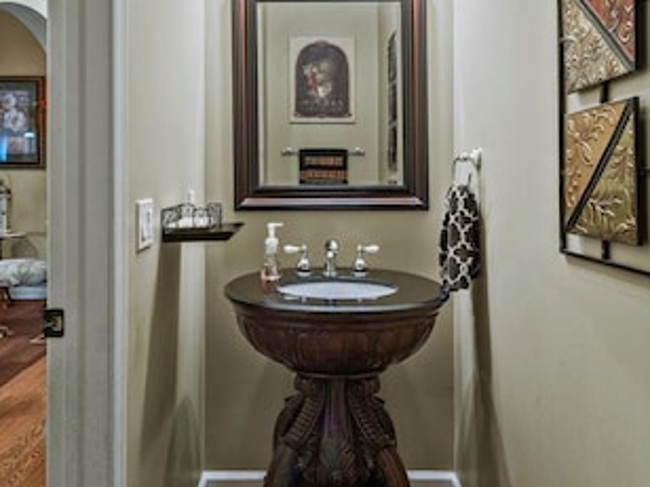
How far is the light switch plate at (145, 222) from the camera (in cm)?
159.9
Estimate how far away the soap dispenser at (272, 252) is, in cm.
215.0
